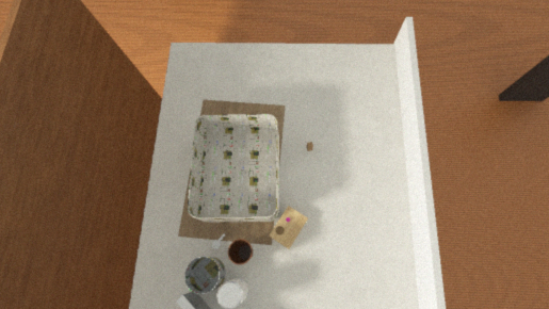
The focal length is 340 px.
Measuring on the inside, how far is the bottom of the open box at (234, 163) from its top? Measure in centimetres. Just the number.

11

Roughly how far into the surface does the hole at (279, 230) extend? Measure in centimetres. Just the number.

2

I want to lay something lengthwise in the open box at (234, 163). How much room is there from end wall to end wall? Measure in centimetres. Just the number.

30

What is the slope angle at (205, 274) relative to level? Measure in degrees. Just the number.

0

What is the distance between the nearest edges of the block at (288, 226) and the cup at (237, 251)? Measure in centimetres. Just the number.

6

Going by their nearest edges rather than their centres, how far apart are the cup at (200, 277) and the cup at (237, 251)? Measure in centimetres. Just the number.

4

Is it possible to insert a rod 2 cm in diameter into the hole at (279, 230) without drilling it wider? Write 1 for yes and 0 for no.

1

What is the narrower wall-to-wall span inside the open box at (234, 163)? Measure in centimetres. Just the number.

25

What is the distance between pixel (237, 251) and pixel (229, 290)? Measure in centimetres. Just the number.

14

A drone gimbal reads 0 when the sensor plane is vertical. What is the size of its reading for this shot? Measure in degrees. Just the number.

73

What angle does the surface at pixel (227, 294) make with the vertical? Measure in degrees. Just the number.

90

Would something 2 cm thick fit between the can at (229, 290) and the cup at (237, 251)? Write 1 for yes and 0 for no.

1

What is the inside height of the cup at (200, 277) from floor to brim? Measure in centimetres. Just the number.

9

